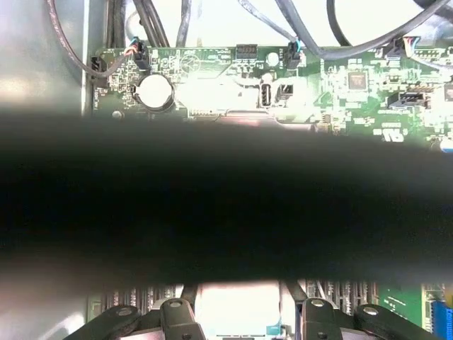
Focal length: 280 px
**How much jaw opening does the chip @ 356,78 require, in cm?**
1.1 cm

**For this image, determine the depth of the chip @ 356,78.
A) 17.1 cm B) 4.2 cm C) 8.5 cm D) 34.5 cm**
A

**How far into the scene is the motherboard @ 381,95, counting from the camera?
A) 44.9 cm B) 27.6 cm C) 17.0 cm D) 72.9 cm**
C

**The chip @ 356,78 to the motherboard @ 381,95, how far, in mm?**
18 mm

